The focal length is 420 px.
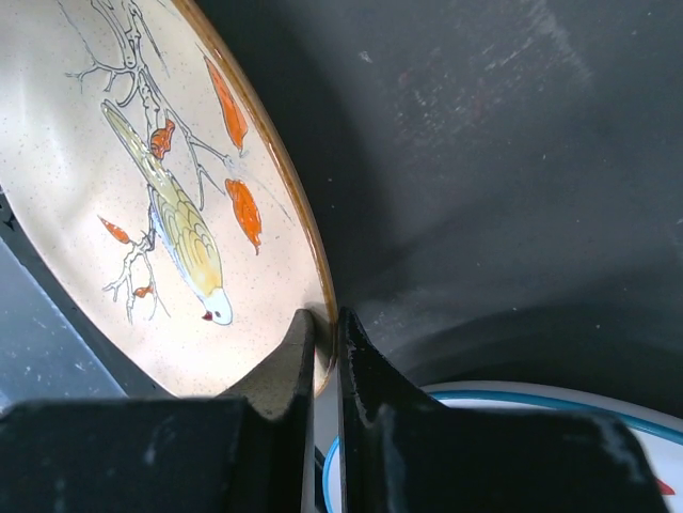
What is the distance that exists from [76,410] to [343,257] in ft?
0.401

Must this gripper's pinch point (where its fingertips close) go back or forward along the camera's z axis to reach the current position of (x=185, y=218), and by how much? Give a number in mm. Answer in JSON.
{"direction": "forward", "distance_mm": 20}

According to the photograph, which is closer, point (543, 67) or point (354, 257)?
point (543, 67)

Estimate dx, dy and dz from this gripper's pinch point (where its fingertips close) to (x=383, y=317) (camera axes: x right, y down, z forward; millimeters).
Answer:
(19, 1, 7)

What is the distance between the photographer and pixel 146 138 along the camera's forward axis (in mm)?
159

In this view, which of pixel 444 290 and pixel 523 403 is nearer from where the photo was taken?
pixel 523 403

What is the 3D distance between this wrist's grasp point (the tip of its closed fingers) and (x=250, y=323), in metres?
0.043

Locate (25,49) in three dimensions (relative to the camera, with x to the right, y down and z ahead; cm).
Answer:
(-12.7, -8.4, 16.6)

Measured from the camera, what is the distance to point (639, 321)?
11.1 centimetres

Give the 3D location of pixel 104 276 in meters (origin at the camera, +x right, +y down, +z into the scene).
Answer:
(-0.125, 0.009, 0.219)

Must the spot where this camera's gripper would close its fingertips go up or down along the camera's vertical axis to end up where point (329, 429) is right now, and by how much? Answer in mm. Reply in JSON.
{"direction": "down", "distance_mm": 19}

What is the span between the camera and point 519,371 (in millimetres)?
137

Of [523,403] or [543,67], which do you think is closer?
[543,67]

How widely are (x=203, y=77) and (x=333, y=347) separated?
0.300 feet

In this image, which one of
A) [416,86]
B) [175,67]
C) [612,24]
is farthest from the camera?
[175,67]

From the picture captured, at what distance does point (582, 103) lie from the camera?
0.095 m

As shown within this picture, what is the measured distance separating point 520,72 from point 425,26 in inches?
1.03

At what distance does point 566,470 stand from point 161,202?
0.173 meters

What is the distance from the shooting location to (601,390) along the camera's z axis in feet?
0.412

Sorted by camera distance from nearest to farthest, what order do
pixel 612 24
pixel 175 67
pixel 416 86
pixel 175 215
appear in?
pixel 612 24 → pixel 416 86 → pixel 175 67 → pixel 175 215

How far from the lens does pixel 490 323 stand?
0.134m

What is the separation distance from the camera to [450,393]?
12.8cm

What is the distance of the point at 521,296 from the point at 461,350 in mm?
31

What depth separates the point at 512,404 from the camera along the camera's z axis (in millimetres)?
117

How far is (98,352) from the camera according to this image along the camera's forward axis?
0.305 meters

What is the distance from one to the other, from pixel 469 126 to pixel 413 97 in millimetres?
17

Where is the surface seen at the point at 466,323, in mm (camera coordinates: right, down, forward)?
(42, 21, 139)
